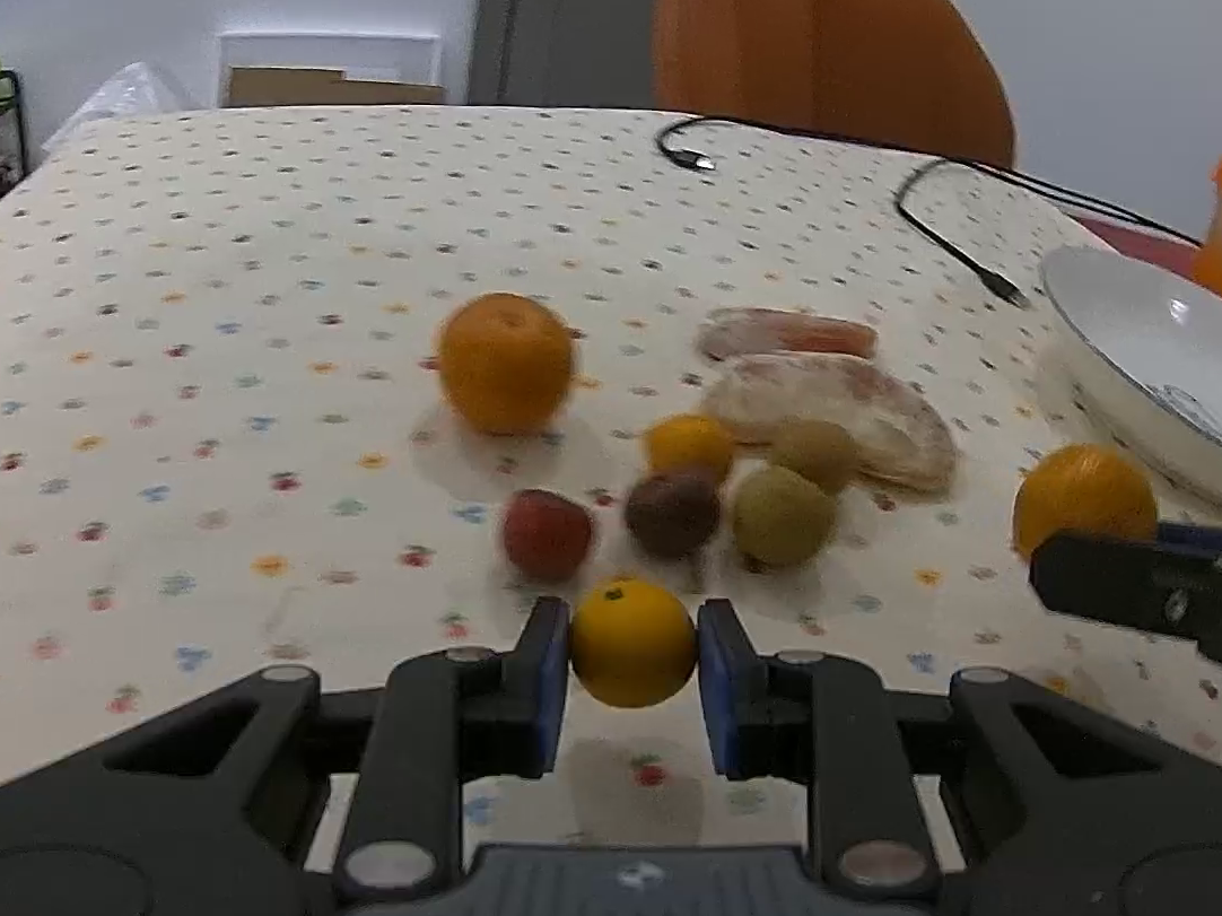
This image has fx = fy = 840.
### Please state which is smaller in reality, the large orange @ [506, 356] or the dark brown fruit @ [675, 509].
dark brown fruit

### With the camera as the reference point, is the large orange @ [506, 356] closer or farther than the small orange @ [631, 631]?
farther

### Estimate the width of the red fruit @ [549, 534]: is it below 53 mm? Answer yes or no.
Yes.

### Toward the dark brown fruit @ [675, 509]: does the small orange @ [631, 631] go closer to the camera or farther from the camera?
farther

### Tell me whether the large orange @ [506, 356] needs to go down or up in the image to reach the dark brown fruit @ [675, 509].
down

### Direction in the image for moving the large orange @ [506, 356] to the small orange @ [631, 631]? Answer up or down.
down

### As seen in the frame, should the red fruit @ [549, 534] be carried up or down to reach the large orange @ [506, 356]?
up

